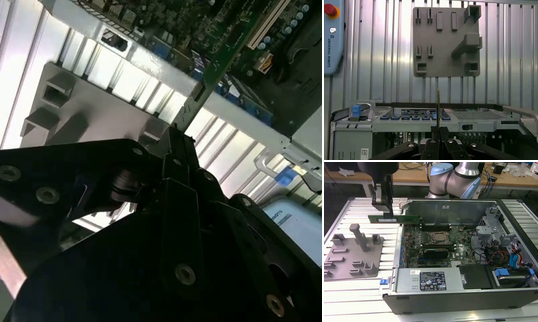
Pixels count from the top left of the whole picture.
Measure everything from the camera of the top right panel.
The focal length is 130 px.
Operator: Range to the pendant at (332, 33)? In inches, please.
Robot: 14.3
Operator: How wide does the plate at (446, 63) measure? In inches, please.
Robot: 7.9
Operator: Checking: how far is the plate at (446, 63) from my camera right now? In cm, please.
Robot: 40.9
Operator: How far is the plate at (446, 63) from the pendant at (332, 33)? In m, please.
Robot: 0.333
